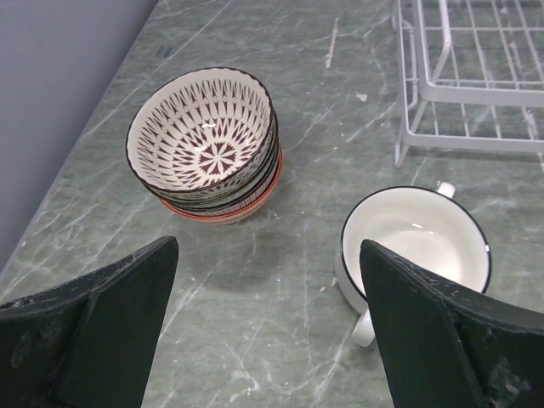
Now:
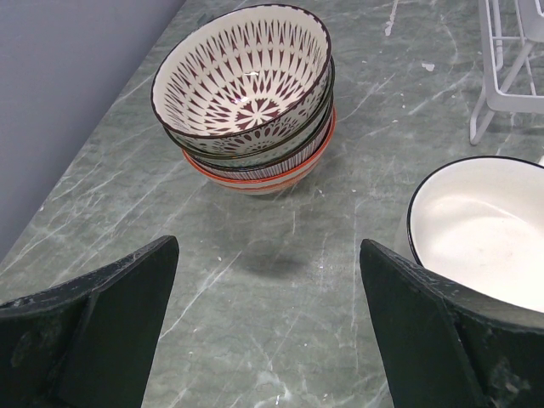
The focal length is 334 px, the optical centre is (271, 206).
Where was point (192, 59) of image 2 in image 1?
[158, 113]
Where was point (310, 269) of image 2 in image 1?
[270, 283]
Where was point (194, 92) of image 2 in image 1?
[161, 140]
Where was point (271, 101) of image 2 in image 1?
[228, 145]
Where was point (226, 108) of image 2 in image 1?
[190, 152]
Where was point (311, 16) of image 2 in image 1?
[256, 81]
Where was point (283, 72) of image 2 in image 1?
[237, 120]
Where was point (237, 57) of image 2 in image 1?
[197, 107]
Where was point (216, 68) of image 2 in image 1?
[179, 118]
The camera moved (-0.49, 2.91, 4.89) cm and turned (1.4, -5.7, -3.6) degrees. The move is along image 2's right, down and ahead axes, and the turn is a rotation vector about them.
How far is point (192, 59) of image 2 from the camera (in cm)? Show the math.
Match in image 1: (158, 113)
Lens distortion: small
Without the rotation = (158, 113) rotated by (-1.4, 5.7, 3.6) degrees = (200, 118)
Disparity in y = 118 − 59 = 59 px
Pixels from centre = 118 − 206 = -88 px
Depth = (focal length × move down − pixels from centre × move ahead) ÷ disparity = (334 × 2.91 − (-88) × 4.89) ÷ 59 = (971.94 − (-430.32)) ÷ 59 = 1402.26 ÷ 59 = 23.8 cm
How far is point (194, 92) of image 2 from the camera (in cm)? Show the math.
Match in image 1: (161, 140)
Lens distortion: small
Without the rotation = (161, 140) rotated by (-1.4, 5.7, 3.6) degrees = (201, 145)
Disparity in y = 145 − 92 = 53 px
Pixels from centre = 145 − 206 = -61 px
Depth = (focal length × move down − pixels from centre × move ahead) ÷ disparity = (334 × 2.91 − (-61) × 4.89) ÷ 53 = (971.94 − (-298.29)) ÷ 53 = 1270.23 ÷ 53 = 24.0 cm
